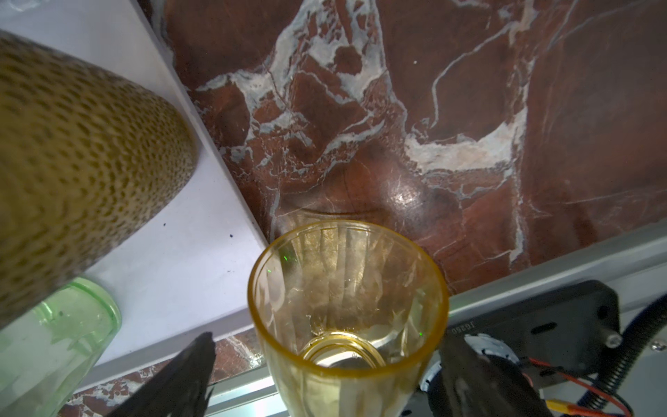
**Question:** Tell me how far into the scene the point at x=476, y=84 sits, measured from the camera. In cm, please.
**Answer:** It's about 11.9 centimeters away.

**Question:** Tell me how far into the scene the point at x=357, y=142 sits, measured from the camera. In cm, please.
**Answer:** It's about 13.0 centimeters away.

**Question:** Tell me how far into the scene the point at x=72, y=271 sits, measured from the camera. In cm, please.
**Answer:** It's about 6.6 centimeters away.

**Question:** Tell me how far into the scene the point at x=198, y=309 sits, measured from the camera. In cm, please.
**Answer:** It's about 16.5 centimeters away.

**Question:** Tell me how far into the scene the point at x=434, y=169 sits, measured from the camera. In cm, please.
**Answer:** It's about 13.4 centimeters away.

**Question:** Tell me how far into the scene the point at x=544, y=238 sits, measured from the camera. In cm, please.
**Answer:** It's about 14.5 centimeters away.

